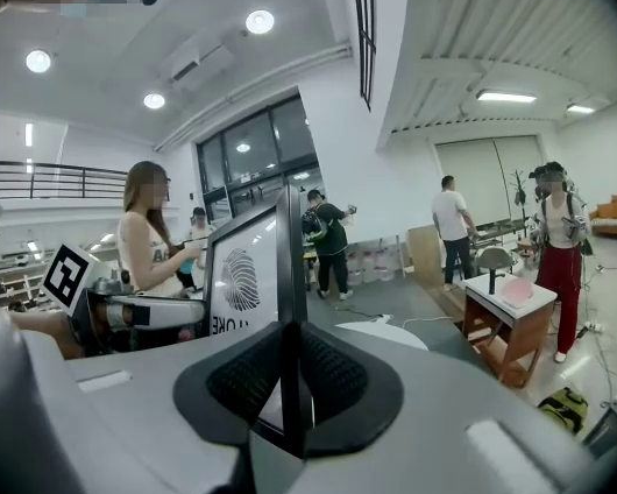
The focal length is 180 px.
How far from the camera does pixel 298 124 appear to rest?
3.643m

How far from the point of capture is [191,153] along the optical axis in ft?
13.655

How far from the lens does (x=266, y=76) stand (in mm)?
2904

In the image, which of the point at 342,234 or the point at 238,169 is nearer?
the point at 342,234

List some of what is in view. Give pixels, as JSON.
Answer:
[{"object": "table", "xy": [384, 333]}]

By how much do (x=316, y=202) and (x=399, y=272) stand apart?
2.042m

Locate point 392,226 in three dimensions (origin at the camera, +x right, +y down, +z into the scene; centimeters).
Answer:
(165.6, -38.2, 330.1)

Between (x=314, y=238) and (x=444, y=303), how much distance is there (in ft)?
6.059

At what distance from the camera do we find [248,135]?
4.009 meters

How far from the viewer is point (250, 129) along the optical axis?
3.964m

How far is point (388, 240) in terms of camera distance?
302.9 centimetres

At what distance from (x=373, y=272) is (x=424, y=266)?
1171 millimetres

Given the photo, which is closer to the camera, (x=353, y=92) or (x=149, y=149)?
(x=353, y=92)

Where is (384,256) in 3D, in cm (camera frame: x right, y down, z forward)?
(130.6, 17.7, 293.4)

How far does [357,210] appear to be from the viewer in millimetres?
3425

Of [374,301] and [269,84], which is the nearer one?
[374,301]

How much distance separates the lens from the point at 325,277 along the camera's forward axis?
2.733m

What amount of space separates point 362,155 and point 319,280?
255.9 cm
